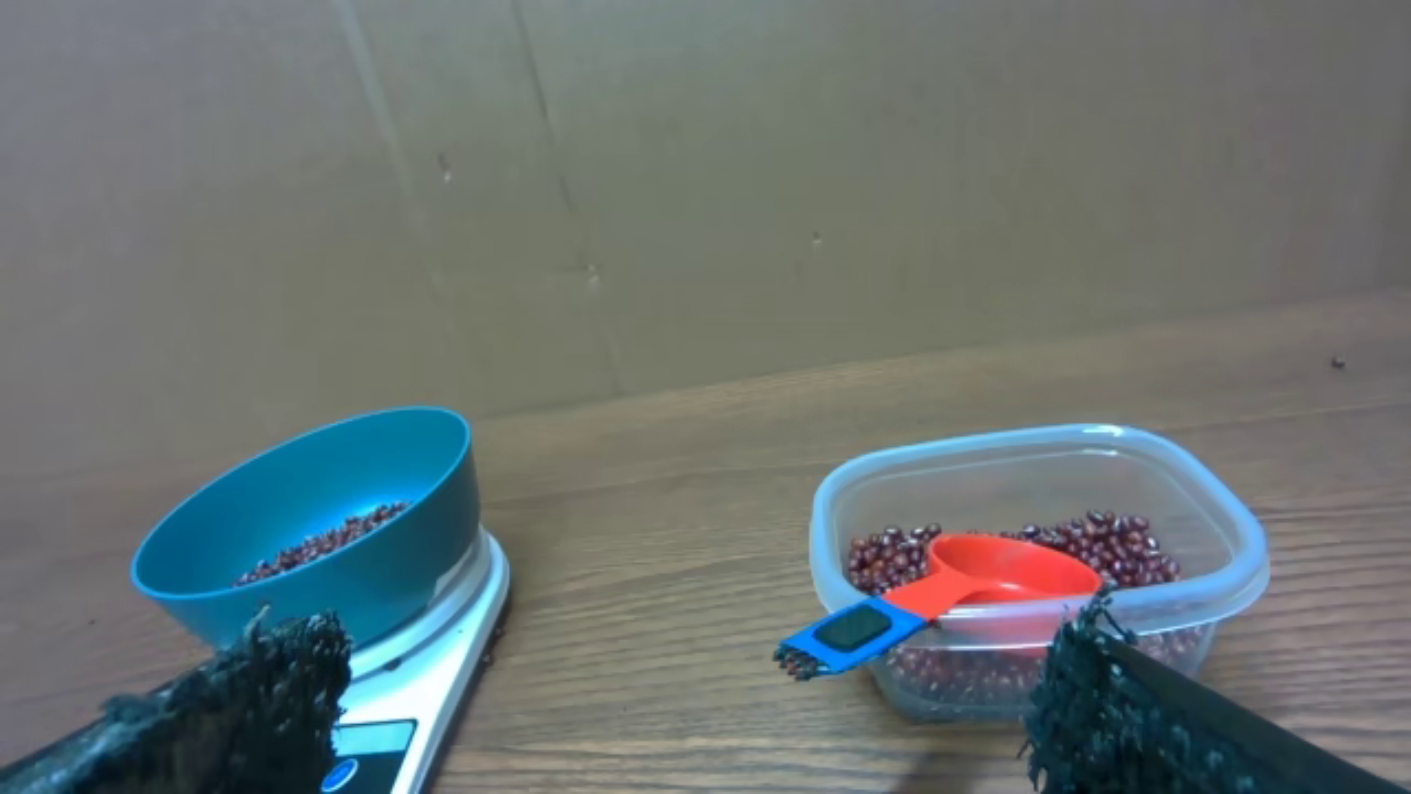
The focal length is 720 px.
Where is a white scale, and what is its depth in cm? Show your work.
Position in the image: (413, 671)
Edges: (373, 644), (466, 690)
Size in the image = √((466 − 373)² + (690 − 644)²) = 104 px
Physical size ≈ 5.2 cm
Distance from the camera = focal length × physical size ÷ size in the image = 720 × 5.2 ÷ 104 = 36.0 cm
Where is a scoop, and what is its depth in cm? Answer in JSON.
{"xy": [860, 631], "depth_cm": 22.2}
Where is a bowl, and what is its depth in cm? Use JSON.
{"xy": [389, 455], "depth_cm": 44.7}
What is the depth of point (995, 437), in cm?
33.4
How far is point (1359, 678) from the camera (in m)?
0.270
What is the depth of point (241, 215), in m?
0.629
